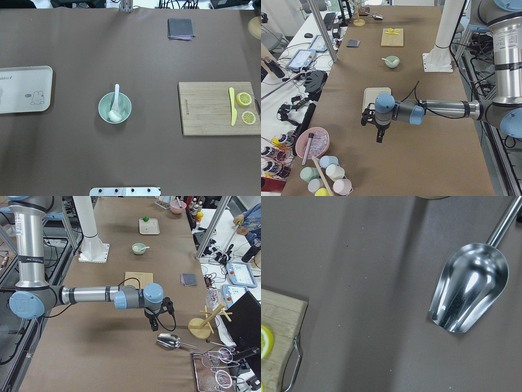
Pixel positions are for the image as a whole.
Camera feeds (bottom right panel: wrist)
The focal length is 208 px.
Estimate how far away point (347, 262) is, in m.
0.378
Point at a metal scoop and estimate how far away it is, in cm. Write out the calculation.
Location: (469, 293)
Opposite edges: (466, 245), (507, 280)
Apparent size = sqrt((507 - 466)**2 + (280 - 245)**2) = 54 px
True size ~ 8.4 cm
Depth = focal length * true size / apparent size = 208 * 8.4 / 54 = 32.4 cm
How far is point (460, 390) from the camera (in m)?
0.349
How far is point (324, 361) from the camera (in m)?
0.364
